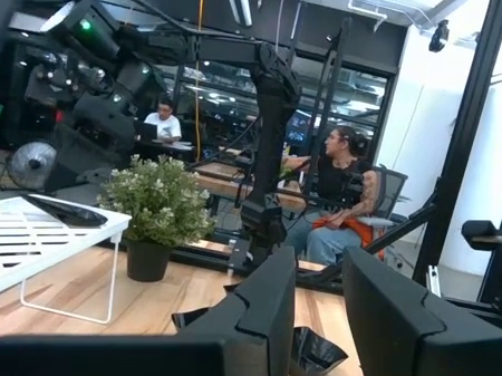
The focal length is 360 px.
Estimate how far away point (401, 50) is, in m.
3.90
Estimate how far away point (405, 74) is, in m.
3.82
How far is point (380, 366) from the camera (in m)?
0.08
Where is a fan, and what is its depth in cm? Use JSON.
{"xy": [29, 169], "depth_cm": 341.6}
